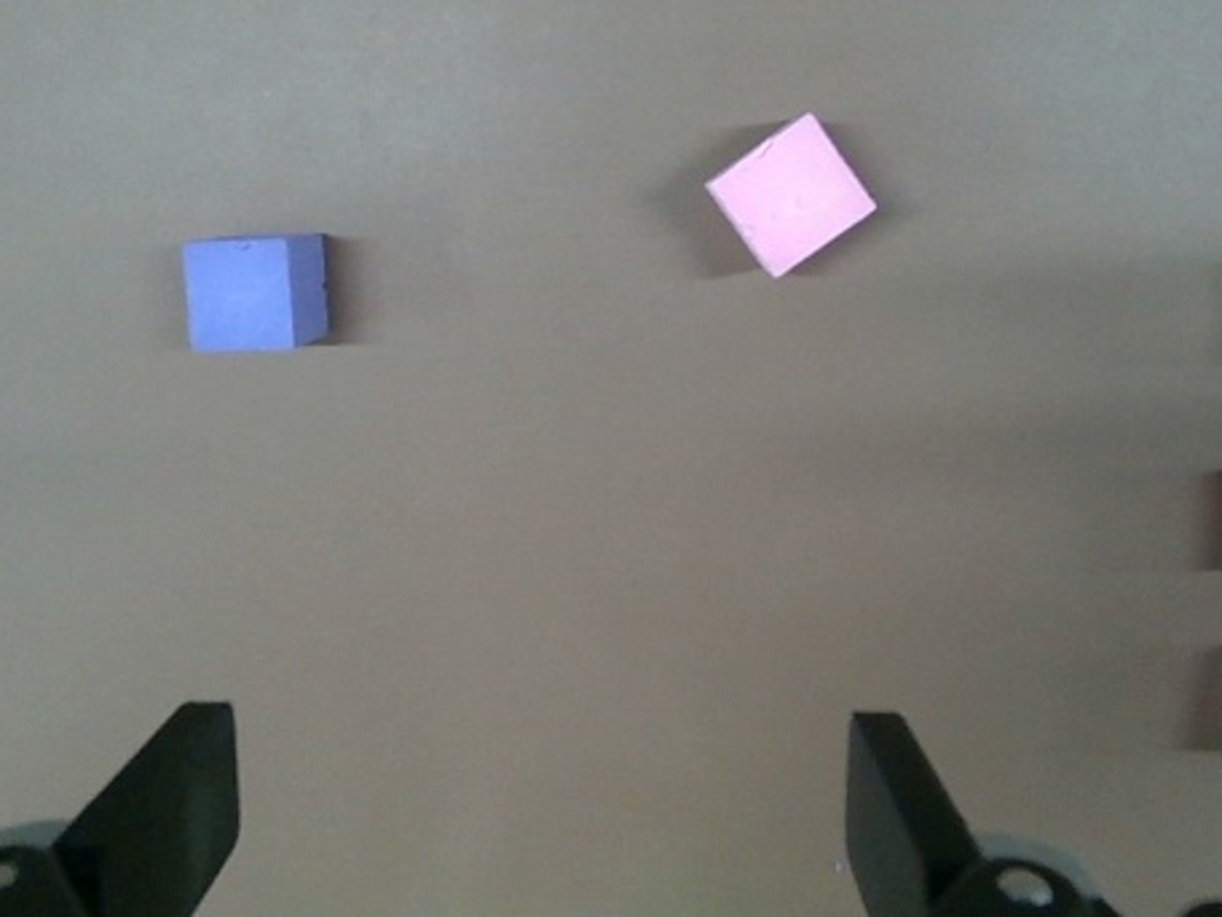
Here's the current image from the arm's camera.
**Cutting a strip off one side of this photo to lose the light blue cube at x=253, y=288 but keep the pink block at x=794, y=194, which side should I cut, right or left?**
left

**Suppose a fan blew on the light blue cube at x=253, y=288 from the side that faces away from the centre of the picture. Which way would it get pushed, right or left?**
right

